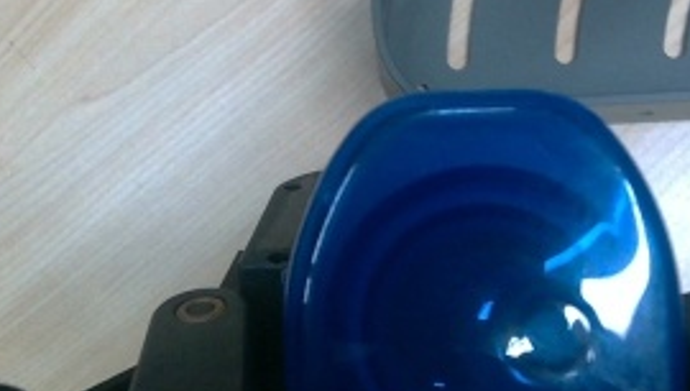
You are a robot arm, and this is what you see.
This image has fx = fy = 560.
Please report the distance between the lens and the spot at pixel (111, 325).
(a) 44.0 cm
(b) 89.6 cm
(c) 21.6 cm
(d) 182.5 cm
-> (c) 21.6 cm
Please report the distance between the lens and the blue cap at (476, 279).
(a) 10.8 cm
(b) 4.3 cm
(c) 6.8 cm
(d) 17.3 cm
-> (c) 6.8 cm
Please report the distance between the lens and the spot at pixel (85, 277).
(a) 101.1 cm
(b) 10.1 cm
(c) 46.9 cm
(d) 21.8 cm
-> (d) 21.8 cm
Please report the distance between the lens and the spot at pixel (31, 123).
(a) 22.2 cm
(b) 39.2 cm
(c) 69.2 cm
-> (a) 22.2 cm
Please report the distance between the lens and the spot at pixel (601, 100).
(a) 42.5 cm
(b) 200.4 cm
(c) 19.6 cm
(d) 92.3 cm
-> (c) 19.6 cm
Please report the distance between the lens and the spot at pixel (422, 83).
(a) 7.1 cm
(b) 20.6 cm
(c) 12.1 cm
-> (b) 20.6 cm
